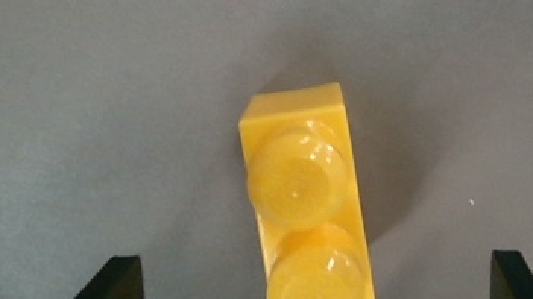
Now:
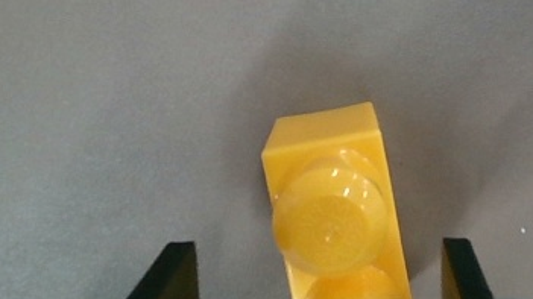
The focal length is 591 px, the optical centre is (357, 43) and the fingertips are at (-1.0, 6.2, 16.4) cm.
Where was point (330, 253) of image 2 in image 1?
[297, 208]
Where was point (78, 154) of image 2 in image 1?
[69, 122]
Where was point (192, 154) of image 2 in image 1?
[174, 125]
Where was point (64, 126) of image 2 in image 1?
[57, 97]
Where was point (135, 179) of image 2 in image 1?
[122, 147]
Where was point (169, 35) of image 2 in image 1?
[156, 17]
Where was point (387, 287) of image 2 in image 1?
[347, 243]
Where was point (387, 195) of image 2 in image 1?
[349, 162]
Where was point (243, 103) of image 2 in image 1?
[223, 81]
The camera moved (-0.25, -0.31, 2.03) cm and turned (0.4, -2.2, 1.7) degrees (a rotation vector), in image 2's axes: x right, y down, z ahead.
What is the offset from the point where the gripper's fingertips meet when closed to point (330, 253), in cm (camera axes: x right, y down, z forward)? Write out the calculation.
In image 1: (297, 208)
Lens distortion: small
Without the rotation = (297, 208) rotated by (-0.4, 2.2, -1.7) degrees = (325, 213)
Parallax in y = 213 − 253 = -40 px
Pixels from centre = 213 − 43 = 170 px
Depth = (focal length × move down − pixels from centre × move ahead) ÷ parallax = (591 × (-0.31) − 170 × 2.03) ÷ (-40) = (-183.21 − 345.1) ÷ (-40) = -528.31 ÷ (-40) = 13.2 cm
Right of the camera = (x − centre x) × depth ÷ focal length = (330 − 357) × 13.2 ÷ 591 = -0.6 cm
Down from the camera = (y − centre y) × depth ÷ focal length = (253 − 43) × 13.2 ÷ 591 = 4.7 cm
Offset = (right, down, depth) − fingertips = (-0.6, 4.7, 13.2) − (-1.0, 6.2, 16.4) = (0.4, -1.5, -3.2) cm
Would the fingertips close on that exact spot? maybe
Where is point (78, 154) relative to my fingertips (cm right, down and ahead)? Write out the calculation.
In image 1: (69, 122)
Lens distortion: small
Without the rotation = (69, 122) rotated by (-0.4, 2.2, -1.7) degrees = (99, 133)
Parallax in x = 99 − 78 = 21 px
Pixels from centre = 99 − 357 = -258 px
Depth = (focal length × move right − pixels from centre × move ahead) ÷ parallax = (591 × (-0.25) − (-258) × 2.03) ÷ 21 = (-147.75 − (-523.74)) ÷ 21 = 375.99 ÷ 21 = 17.9 cm
Right of the camera = (x − centre x) × depth ÷ focal length = (78 − 357) × 17.9 ÷ 591 = -8.5 cm
Down from the camera = (y − centre y) × depth ÷ focal length = (154 − 43) × 17.9 ÷ 591 = 3.4 cm
Offset = (right, down, depth) − fingertips = (-8.5, 3.4, 17.9) − (-1.0, 6.2, 16.4) = (-7.5, -2.8, 1.5) cm
Would the fingertips close on that exact spot? no
